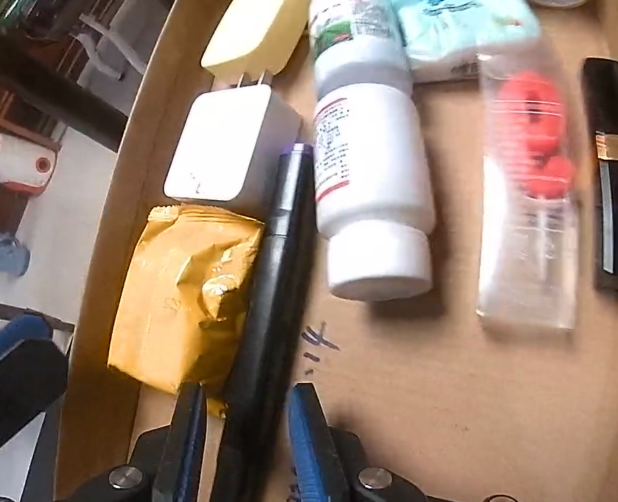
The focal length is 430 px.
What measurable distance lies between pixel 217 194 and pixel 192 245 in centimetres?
2.0

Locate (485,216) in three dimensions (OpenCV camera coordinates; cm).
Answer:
(5.1, -1.0, 11.6)

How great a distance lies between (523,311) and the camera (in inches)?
4.35

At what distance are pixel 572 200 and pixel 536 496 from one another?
83 millimetres

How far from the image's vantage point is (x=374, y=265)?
0.354ft

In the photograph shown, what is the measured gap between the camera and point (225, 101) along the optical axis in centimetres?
16.0

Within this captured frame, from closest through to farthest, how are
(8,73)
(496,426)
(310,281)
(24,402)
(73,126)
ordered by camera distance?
(24,402), (496,426), (310,281), (8,73), (73,126)

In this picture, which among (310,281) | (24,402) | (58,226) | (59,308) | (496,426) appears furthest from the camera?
(58,226)

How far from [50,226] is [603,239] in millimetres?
2354

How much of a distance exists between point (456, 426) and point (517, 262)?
0.049 m

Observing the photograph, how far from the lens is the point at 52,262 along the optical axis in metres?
1.841

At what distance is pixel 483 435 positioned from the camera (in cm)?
10.8

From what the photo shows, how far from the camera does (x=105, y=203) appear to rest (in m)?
0.172

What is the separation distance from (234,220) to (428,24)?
0.322 feet

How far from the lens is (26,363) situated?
0.088 meters

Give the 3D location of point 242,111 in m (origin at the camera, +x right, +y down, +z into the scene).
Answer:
(-0.024, -0.052, 0.154)

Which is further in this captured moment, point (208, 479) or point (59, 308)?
point (59, 308)

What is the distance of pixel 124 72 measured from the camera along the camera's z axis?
1966mm

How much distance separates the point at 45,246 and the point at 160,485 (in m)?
2.298

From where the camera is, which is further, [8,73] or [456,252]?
[8,73]

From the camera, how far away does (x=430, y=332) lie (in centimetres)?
12.5

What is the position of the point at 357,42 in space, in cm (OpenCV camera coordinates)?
(1.7, -6.6, 12.4)
